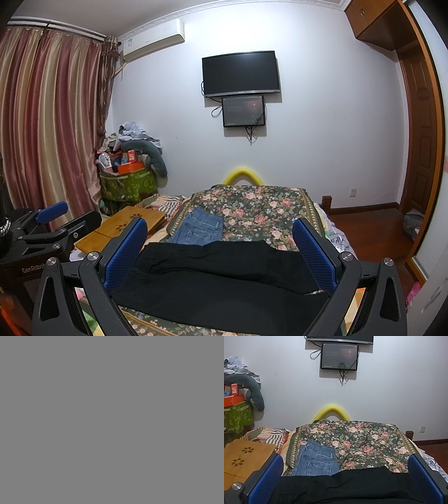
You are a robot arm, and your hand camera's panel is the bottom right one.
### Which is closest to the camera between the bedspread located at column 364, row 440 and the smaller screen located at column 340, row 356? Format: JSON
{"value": "bedspread"}

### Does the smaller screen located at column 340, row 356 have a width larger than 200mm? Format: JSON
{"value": true}

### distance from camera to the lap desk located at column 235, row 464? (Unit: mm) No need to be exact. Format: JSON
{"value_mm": 589}

